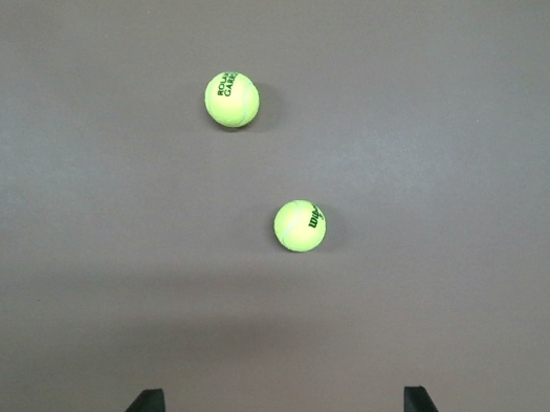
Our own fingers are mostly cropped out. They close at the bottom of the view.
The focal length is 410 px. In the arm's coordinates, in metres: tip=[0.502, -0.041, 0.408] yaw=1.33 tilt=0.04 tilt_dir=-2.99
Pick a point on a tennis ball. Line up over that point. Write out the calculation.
Tennis ball: at (231, 93)
Going straight down, the gripper lands at: (306, 266)
Error right in the image ~ -0.088 m
Error up in the image ~ 0.221 m
Image right, in the arm's axes = (cos(yaw), sin(yaw)) = (cos(1.33), sin(1.33)) = (0.238, 0.971)
Image up, in the arm's axes = (-sin(yaw), cos(yaw)) = (-0.971, 0.238)
Move = error right * image right + error up * image up = -0.088 * (0.238, 0.971) + 0.221 * (-0.971, 0.238) = (-0.236, -0.033) m
Goal = tip + move = (0.502, -0.041) + (-0.236, -0.033) = (0.266, -0.074) m
Distance to move = sqrt((-0.236)**2 + (-0.033)**2) = 0.238 m
Lined up before the move (within 0.02 m)? 0.238 >= 0.02, so no
